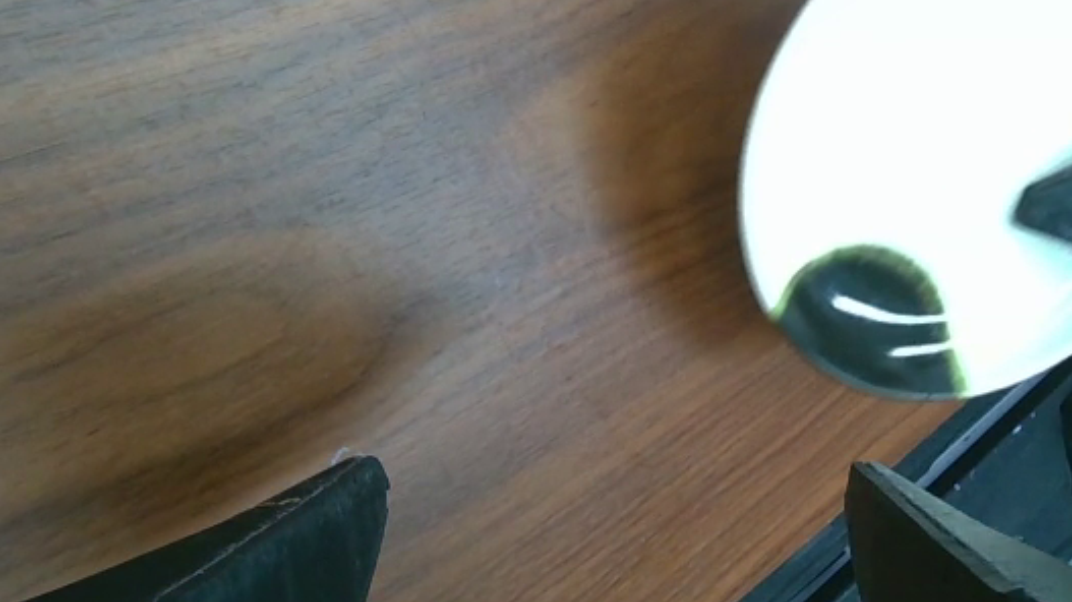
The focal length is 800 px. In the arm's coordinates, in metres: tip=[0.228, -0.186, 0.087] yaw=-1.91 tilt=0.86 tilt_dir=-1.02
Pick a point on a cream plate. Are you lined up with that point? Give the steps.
Cream plate: pixel (1048, 9)
Going straight down, the gripper lands at: (447, 388)
Error right in the picture: about 0.143 m
Error up in the picture: about 0.100 m
Picture right, in the arm's axes = (cos(yaw), sin(yaw)) = (cos(-1.91), sin(-1.91)) = (-0.333, -0.943)
Picture up, in the arm's axes = (-sin(yaw), cos(yaw)) = (0.943, -0.333)
Move = error right * picture right + error up * picture up = 0.143 * (-0.333, -0.943) + 0.100 * (0.943, -0.333) = (0.047, -0.168) m
New position = tip + move = (0.228, -0.186) + (0.047, -0.168) = (0.275, -0.354) m
Distance to move = sqrt(0.047^2 + (-0.168)^2) = 0.174 m
Lined up (within 0.02 m)? 0.174 >= 0.02, so no
